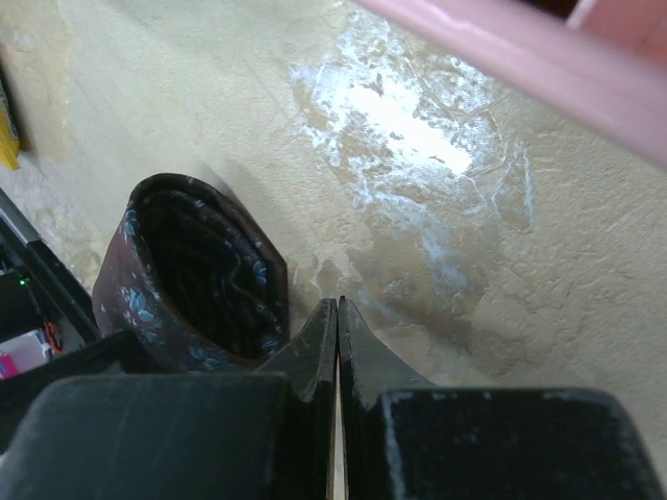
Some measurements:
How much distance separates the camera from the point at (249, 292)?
0.19 m.

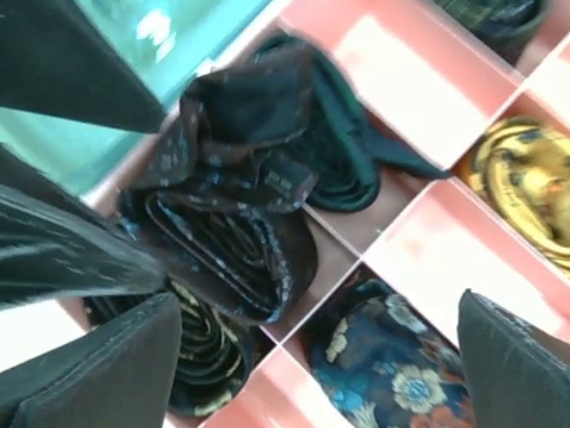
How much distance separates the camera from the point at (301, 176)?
0.27 m.

